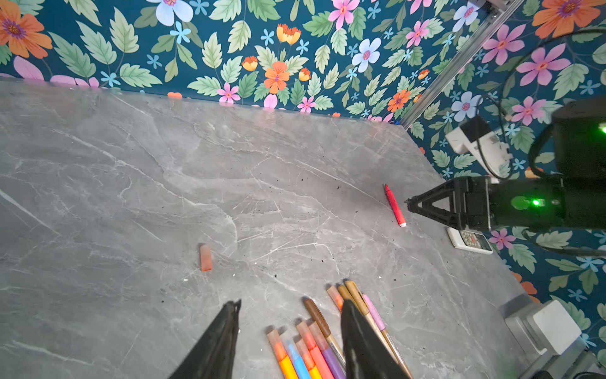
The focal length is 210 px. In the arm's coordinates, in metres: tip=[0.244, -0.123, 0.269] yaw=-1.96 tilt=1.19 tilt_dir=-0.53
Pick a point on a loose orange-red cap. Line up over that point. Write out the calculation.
Loose orange-red cap: pixel (205, 257)
Where the gripper would land: (229, 358)
Offset right in the picture ≈ -0.059 m
Offset up in the picture ≈ 0.116 m
Picture right, in the arm's axes = (cos(yaw), sin(yaw)) = (cos(-1.96), sin(-1.96)) = (-0.379, -0.925)
Picture up, in the arm's axes = (-sin(yaw), cos(yaw)) = (0.925, -0.379)
Move = offset right * picture right + offset up * picture up = -0.059 * (-0.379, -0.925) + 0.116 * (0.925, -0.379) = (0.130, 0.011) m
Goal = tip + move = (0.244, -0.123) + (0.130, 0.011) = (0.374, -0.112) m
Distance to move = sqrt(0.130^2 + 0.011^2) = 0.130 m
Lined up to begin with (within 0.02 m)? 0.130 >= 0.02, so no
